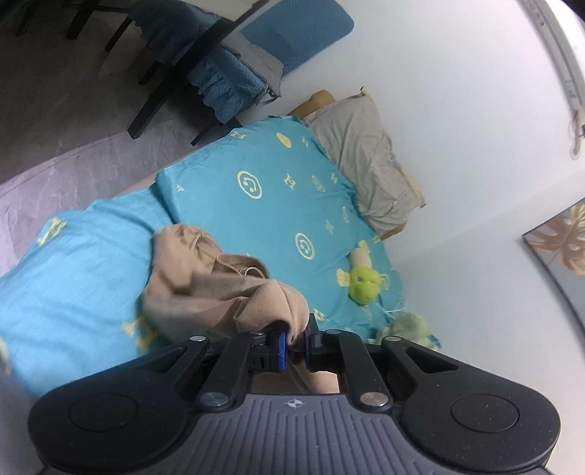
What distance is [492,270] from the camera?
3.761 ft

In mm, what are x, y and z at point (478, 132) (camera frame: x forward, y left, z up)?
(1150, -1013, 681)

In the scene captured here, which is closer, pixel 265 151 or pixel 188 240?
pixel 188 240

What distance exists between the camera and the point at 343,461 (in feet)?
0.13

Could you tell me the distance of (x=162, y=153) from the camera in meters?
0.96

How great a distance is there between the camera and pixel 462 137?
119.7 cm

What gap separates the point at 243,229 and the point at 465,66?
56.76 inches

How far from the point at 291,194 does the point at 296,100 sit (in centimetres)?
83.1

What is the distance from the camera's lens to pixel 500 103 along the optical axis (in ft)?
3.33

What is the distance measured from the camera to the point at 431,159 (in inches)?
51.68

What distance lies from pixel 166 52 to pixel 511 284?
189.1cm

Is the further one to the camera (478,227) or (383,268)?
(478,227)

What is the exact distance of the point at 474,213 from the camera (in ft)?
4.64

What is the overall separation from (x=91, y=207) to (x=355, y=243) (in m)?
0.91

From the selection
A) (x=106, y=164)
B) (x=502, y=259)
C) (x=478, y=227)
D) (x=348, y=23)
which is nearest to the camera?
(x=106, y=164)

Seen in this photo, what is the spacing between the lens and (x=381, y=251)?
1329mm

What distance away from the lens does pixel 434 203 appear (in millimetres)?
1447

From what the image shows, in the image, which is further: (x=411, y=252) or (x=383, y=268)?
(x=411, y=252)

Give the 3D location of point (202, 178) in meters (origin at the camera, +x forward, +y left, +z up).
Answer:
(0.491, 0.179, 0.147)

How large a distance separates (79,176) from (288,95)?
1.09 m

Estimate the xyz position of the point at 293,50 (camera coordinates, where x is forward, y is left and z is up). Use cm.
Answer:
(110.7, 1.2, 104.0)

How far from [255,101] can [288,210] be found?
655mm

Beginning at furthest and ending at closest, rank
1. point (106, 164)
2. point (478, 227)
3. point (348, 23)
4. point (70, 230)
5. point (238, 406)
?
1. point (478, 227)
2. point (348, 23)
3. point (106, 164)
4. point (70, 230)
5. point (238, 406)
